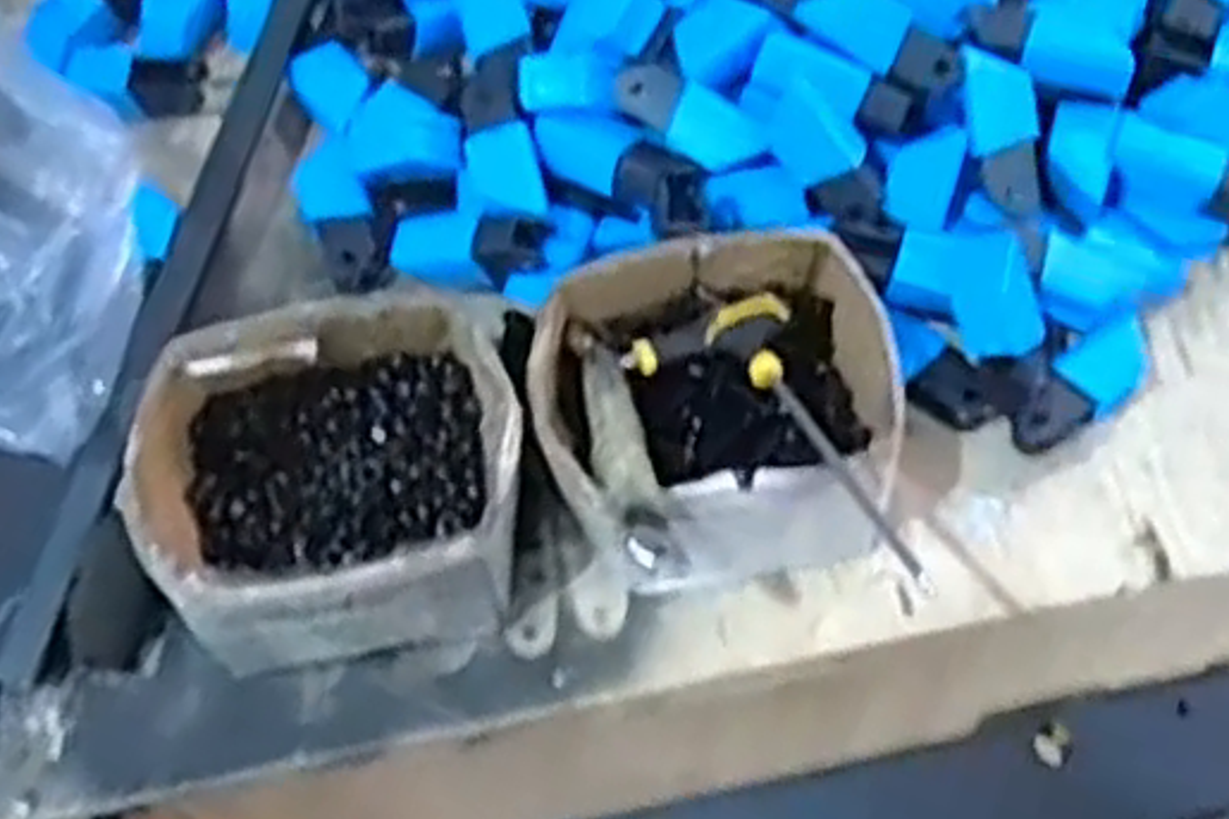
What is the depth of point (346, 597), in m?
0.616
